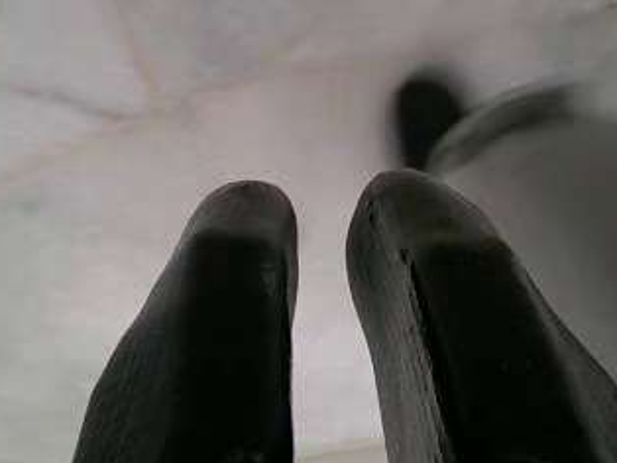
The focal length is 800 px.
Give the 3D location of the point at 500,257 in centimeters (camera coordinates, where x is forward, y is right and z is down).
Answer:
(7.4, 1.7, 0.2)

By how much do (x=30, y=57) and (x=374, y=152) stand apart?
297mm

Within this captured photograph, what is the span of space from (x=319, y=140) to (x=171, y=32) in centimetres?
14.9

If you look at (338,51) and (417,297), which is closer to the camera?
(417,297)

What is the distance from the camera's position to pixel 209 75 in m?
0.644

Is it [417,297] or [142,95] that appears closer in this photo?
[417,297]

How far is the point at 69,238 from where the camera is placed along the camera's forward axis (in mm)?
688

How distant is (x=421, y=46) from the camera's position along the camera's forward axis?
631mm

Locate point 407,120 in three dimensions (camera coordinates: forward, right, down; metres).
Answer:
(0.644, 0.079, -0.090)

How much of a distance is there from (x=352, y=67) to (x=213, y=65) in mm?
113

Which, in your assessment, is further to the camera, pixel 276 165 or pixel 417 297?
pixel 276 165

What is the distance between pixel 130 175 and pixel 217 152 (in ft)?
0.254

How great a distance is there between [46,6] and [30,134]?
109 mm

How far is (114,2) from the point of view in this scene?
2.076ft

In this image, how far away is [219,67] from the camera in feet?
2.108

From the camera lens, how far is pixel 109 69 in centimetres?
64.7

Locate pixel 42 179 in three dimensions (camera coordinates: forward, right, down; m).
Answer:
(0.675, -0.229, -0.044)

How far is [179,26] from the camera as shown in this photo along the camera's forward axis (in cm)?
63.5

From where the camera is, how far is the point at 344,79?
640 mm

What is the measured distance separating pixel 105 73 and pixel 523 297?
2.042 feet

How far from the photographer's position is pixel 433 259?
74 millimetres
